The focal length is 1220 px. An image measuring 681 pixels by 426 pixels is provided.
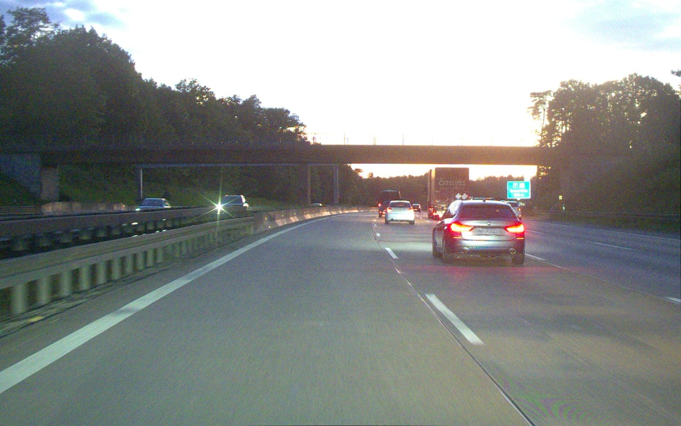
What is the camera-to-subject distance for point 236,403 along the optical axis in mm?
8643

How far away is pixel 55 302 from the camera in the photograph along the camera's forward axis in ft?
54.4

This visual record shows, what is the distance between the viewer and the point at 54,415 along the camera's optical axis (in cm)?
813

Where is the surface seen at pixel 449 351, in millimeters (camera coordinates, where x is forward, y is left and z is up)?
(11772, -1076, -1375)

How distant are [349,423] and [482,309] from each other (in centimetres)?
836

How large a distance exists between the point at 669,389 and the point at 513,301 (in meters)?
7.89

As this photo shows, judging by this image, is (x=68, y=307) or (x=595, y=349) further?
(x=68, y=307)

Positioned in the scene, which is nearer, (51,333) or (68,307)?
(51,333)

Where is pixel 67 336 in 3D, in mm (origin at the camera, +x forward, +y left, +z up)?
(12512, 2783, -1304)

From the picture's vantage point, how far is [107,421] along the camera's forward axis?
7.99 metres

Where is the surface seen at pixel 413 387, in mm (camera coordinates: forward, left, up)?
(9488, -589, -1386)

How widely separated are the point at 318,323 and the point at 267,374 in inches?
155

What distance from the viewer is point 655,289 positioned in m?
20.0

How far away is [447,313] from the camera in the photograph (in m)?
15.5

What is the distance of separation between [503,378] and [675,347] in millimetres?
3112

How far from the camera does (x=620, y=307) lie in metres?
16.8

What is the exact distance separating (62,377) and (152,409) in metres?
1.70

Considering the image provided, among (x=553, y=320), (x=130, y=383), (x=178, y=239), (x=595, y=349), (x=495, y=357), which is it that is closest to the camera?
(x=130, y=383)

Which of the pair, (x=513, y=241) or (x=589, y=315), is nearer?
(x=589, y=315)

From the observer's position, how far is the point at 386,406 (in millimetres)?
8669

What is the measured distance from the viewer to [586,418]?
8.21m

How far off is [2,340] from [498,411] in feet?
19.2

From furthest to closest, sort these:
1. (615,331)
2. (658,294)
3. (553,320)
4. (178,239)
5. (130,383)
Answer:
(178,239) > (658,294) > (553,320) > (615,331) > (130,383)
